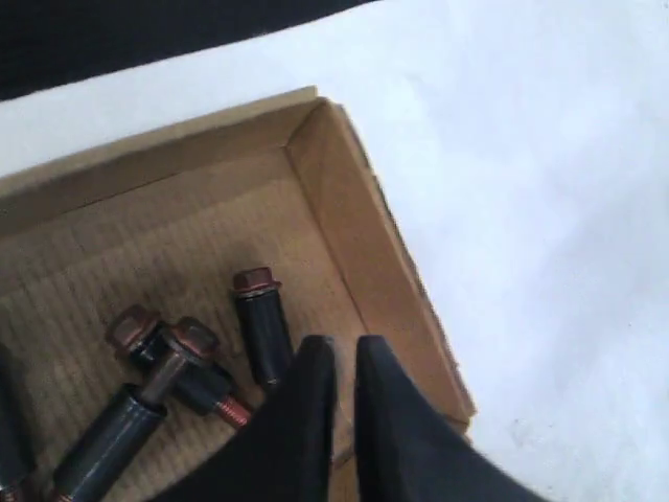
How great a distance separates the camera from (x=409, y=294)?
206 mm

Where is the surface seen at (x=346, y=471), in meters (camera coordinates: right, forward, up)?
(0.005, 0.217, -0.101)

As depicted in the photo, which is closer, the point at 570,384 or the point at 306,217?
the point at 306,217

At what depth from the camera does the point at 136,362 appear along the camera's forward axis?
17.4 cm

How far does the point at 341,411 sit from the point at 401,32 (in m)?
0.19

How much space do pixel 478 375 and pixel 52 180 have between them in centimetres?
21.5

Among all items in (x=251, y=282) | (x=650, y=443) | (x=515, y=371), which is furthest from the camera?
(x=650, y=443)

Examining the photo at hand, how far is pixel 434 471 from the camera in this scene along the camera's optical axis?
0.221ft

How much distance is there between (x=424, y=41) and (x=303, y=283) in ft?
0.50

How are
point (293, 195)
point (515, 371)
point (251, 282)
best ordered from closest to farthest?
point (251, 282) < point (293, 195) < point (515, 371)

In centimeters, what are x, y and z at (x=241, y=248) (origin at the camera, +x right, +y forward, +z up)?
(-3.9, 21.3, -0.8)

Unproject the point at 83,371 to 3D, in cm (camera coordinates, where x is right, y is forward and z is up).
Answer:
(-8.6, 17.8, -4.9)

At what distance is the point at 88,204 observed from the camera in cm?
18.3

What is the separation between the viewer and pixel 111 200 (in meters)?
0.19

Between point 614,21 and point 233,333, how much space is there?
0.37m

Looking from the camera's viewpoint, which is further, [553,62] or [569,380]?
[553,62]

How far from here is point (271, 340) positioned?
19.7cm

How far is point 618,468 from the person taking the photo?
0.31 meters

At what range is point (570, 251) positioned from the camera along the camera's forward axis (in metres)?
0.32

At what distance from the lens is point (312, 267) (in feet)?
0.75

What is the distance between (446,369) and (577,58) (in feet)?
0.85

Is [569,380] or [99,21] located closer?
[99,21]

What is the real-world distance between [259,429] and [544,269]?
0.872 feet
